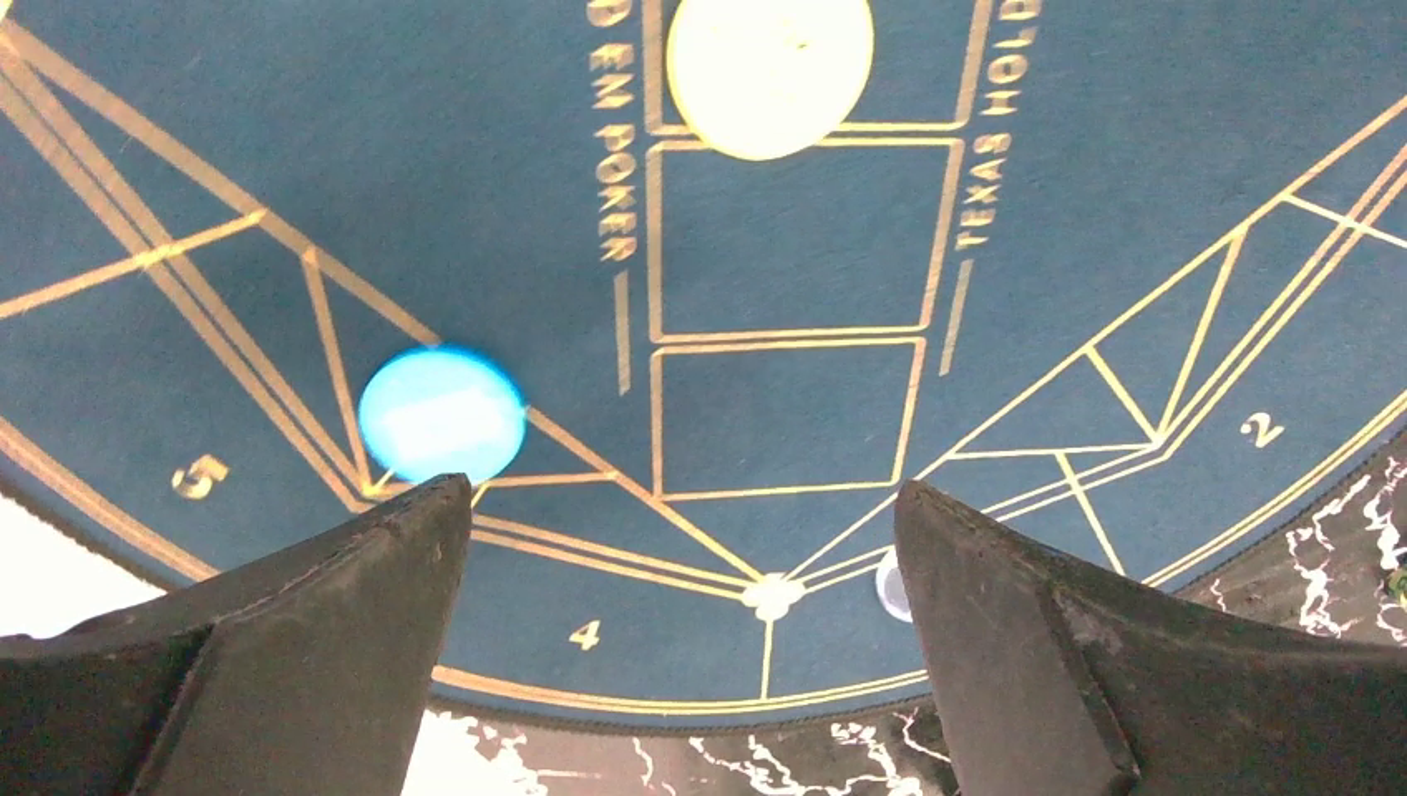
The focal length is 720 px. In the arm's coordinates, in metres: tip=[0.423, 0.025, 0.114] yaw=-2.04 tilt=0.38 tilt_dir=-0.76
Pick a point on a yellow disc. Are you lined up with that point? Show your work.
Yellow disc: at (769, 58)
Where the gripper would land: (650, 326)
Offset right in the picture ~ 0.032 m
Offset up in the picture ~ 0.077 m
Picture right, in the arm's axes = (cos(yaw), sin(yaw)) = (cos(-2.04), sin(-2.04)) = (-0.452, -0.892)
Picture up, in the arm's axes = (-sin(yaw), cos(yaw)) = (0.892, -0.452)
Move = offset right * picture right + offset up * picture up = 0.032 * (-0.452, -0.892) + 0.077 * (0.892, -0.452) = (0.054, -0.063) m
Goal = tip + move = (0.423, 0.025) + (0.054, -0.063) = (0.477, -0.038) m
Distance to move = sqrt(0.054**2 + (-0.063)**2) = 0.083 m
Lined up (within 0.02 m)? 0.083 >= 0.02, so no
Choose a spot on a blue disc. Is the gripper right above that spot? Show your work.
Blue disc: at (442, 413)
Where the gripper would land: (650, 326)
Offset right in the picture ~ -0.066 m
Offset up in the picture ~ -0.022 m
Picture right, in the arm's axes = (cos(yaw), sin(yaw)) = (cos(-2.04), sin(-2.04)) = (-0.452, -0.892)
Picture up, in the arm's axes = (-sin(yaw), cos(yaw)) = (0.892, -0.452)
Move = offset right * picture right + offset up * picture up = -0.066 * (-0.452, -0.892) + (-0.022) * (0.892, -0.452) = (0.010, 0.069) m
Goal = tip + move = (0.423, 0.025) + (0.010, 0.069) = (0.433, 0.094) m
Distance to move = sqrt(0.010**2 + 0.069**2) = 0.070 m
Lined up (within 0.02 m)? 0.070 >= 0.02, so no
